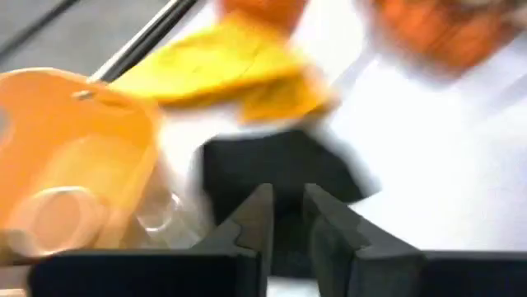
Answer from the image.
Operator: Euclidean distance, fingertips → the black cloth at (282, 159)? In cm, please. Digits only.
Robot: 21.8
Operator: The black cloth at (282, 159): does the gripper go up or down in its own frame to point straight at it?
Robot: down
